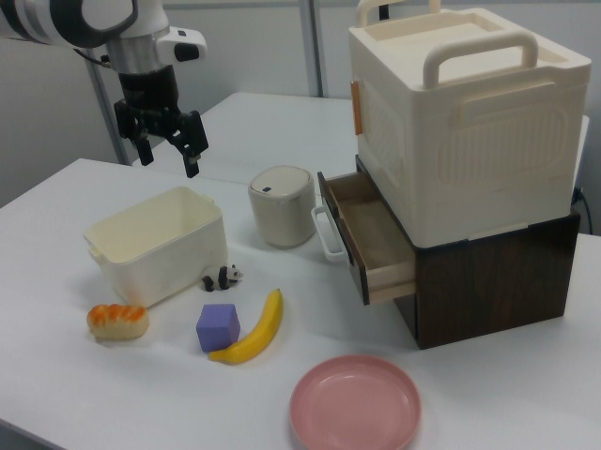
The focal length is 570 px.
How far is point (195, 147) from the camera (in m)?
0.808
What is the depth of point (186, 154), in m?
0.825
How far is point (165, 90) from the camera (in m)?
0.782
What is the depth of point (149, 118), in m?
0.824
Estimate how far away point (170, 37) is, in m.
0.744
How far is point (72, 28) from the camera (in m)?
0.632
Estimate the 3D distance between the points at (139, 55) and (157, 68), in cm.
3.6
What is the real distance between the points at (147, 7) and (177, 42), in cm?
5.6
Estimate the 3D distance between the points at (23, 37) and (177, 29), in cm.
19.6
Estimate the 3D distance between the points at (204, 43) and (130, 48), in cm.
9.6
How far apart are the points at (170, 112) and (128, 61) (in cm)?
9.1
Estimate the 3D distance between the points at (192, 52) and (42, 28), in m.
0.189
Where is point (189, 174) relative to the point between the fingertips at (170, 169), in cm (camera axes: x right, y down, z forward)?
3.5, 1.2, -3.2
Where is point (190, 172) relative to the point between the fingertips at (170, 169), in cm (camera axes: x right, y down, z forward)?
3.7, 0.8, -3.5
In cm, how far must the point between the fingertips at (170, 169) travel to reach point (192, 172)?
5.4
